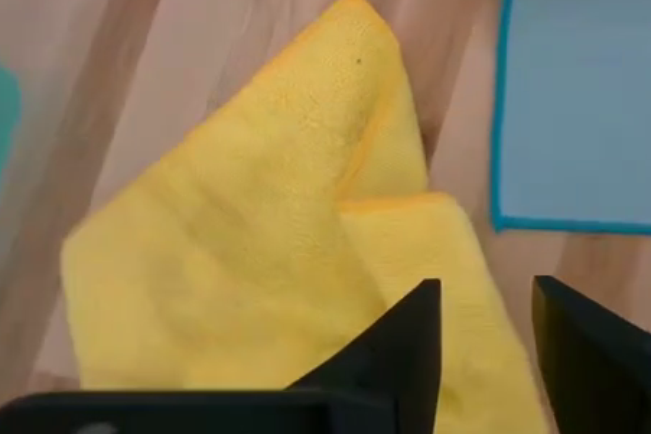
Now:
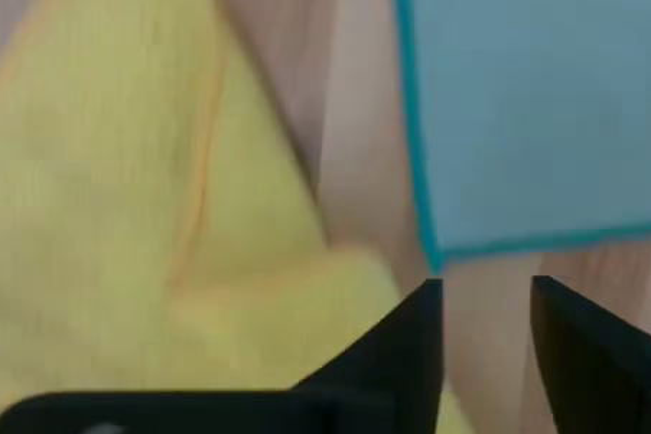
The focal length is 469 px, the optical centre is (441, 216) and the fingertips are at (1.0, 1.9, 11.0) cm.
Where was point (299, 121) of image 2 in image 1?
[427, 122]
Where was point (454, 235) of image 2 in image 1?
[511, 209]
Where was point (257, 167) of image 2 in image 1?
[402, 140]
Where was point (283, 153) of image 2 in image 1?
[416, 135]
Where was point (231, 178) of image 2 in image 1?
[386, 143]
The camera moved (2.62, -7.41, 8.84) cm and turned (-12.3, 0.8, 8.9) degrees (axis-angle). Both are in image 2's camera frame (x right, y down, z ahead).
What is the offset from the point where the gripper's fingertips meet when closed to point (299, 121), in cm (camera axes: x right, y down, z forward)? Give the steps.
Same point in image 1: (427, 122)
Lens distortion: small
Corrected for the turn = (427, 122) rotated by (12.3, -0.8, -8.9) degrees = (396, 15)
Disparity in y = 15 - 121 = -106 px
Pixels from centre = 15 - 216 = -201 px
Depth = (focal length × move down - pixels from centre × move ahead) / disparity = (469 × (-7.41) - (-201) × 8.84) / (-106) = (-3475.29 - (-1776.84)) / (-106) = -1698.45 / (-106) = 16.0 cm
Right of the camera = (x - centre x) × depth / focal length = (299 - 441) × 16.0 / 469 = -4.8 cm
Down from the camera = (y - centre y) × depth / focal length = (121 - 216) × 16.0 / 469 = -3.2 cm
Offset = (right, down, depth) - fingertips = (-4.8, -3.2, 16.0) - (1.0, 1.9, 11.0) = (-5.8, -5.1, 5.0) cm
Between the fingers? no
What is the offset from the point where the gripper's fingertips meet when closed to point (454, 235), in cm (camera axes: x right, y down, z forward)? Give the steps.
Same point in image 1: (511, 209)
Lens distortion: small
Corrected for the turn = (511, 209) rotated by (12.3, -0.8, -8.9) degrees = (496, 96)
Disparity in y = 96 - 235 = -139 px
Pixels from centre = 96 - 216 = -120 px
Depth = (focal length × move down - pixels from centre × move ahead) / disparity = (469 × (-7.41) - (-120) × 8.84) / (-139) = (-3475.29 - (-1060.8)) / (-139) = -2414.49 / (-139) = 17.4 cm
Right of the camera = (x - centre x) × depth / focal length = (454 - 441) × 17.4 / 469 = 0.5 cm
Down from the camera = (y - centre y) × depth / focal length = (235 - 216) × 17.4 / 469 = 0.7 cm
Offset = (right, down, depth) - fingertips = (0.5, 0.7, 17.4) - (1.0, 1.9, 11.0) = (-0.5, -1.2, 6.4) cm
Between the fingers? no
